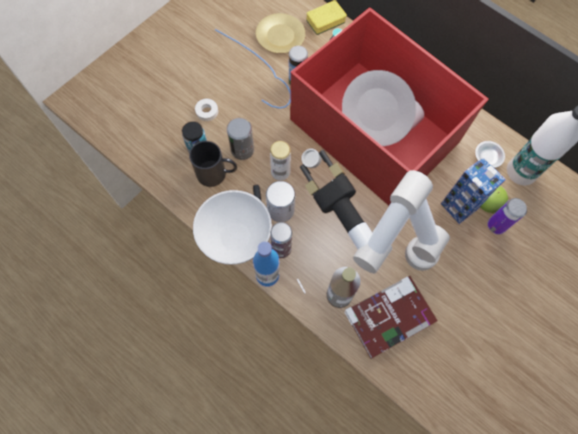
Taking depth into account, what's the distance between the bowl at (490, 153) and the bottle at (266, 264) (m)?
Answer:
That's roughly 0.76 m.
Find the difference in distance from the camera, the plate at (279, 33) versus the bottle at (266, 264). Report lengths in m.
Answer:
By about 0.44 m.
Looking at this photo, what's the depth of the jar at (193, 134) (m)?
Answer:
Around 1.34 m.
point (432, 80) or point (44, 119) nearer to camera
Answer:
Point (432, 80) is closer.
